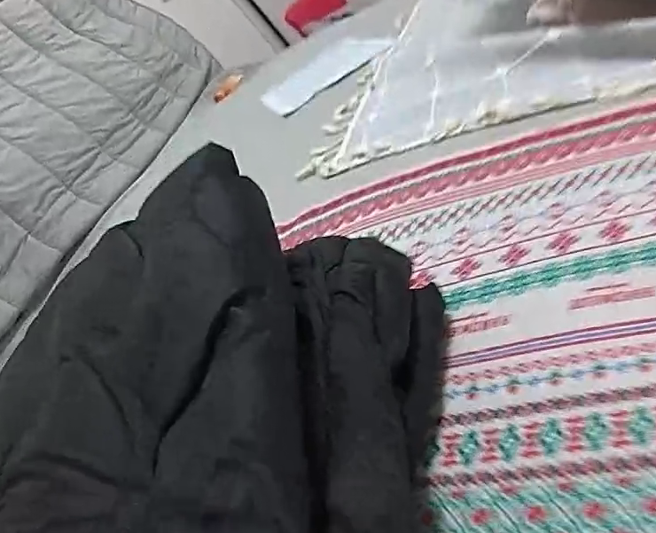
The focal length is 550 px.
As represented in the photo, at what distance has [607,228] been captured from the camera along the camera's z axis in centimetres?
26.4

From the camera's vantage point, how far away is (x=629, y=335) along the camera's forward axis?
0.209m

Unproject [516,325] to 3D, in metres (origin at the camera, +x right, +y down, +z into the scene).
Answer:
(0.092, 0.026, 0.254)

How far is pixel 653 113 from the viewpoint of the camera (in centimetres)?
31.0

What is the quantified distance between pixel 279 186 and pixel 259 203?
35.8 centimetres

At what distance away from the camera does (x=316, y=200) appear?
0.504 m

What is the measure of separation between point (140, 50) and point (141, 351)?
1.324 m

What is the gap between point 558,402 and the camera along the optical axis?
8.17 inches

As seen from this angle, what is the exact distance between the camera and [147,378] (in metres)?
0.191

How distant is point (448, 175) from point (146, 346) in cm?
27.4

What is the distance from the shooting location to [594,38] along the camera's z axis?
40.4 cm

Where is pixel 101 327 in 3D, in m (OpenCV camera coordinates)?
(-0.097, 0.023, 0.219)

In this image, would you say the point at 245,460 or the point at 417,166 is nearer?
the point at 245,460

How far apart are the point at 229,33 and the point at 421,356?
1.925 meters

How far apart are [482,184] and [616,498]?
0.798ft

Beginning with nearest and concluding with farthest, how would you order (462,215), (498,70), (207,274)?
(207,274), (462,215), (498,70)

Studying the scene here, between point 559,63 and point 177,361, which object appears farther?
point 559,63

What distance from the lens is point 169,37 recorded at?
138.6cm

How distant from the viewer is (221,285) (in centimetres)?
19.7

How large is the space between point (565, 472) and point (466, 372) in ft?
0.254

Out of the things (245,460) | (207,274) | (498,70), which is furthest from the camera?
(498,70)

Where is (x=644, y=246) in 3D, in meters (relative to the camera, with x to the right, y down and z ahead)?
(0.156, -0.018, 0.239)

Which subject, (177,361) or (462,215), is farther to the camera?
(462,215)
